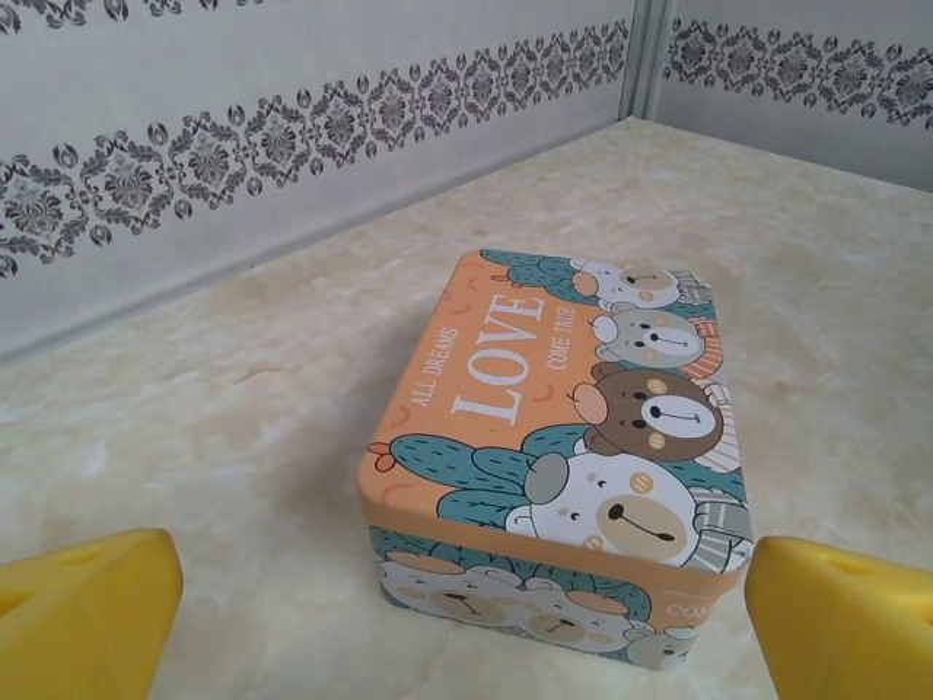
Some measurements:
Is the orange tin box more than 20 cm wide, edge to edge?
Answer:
No.
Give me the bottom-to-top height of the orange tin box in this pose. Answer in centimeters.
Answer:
7.3
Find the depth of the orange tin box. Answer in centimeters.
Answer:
19.9
